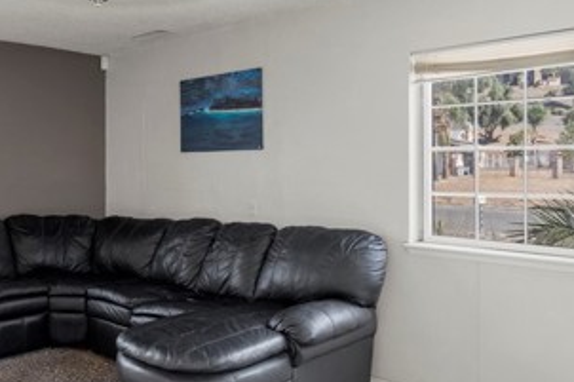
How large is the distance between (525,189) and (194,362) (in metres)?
2.08

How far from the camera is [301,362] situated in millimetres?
3069

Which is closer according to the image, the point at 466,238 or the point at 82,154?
the point at 466,238

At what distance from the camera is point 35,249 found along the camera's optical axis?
4.75 meters

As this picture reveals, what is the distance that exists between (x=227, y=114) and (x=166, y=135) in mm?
796

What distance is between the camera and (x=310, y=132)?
4.17 meters

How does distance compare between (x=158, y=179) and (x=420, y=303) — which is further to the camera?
(x=158, y=179)

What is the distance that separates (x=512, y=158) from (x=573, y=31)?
750 mm

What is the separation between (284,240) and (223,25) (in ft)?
6.10

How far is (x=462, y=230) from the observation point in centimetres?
372

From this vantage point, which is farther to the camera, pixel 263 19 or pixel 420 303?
pixel 263 19

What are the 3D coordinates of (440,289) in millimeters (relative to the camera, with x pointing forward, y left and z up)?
(3633, -871, -568)

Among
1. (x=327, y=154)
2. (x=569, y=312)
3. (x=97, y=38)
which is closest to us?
(x=569, y=312)

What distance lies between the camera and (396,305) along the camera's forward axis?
3.80 metres

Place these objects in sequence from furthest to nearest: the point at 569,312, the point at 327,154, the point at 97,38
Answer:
the point at 97,38 → the point at 327,154 → the point at 569,312

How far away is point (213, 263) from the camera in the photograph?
13.7 feet

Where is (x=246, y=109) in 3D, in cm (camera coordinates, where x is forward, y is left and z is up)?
(455, 34, 65)

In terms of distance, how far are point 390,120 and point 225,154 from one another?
1.51 meters

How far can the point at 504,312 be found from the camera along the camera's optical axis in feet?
11.2

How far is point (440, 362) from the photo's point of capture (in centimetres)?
364

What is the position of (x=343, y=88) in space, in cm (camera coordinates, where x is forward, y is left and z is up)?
(400, -36, 70)

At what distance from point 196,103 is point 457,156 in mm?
2211

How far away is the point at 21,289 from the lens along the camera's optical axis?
4.13 metres
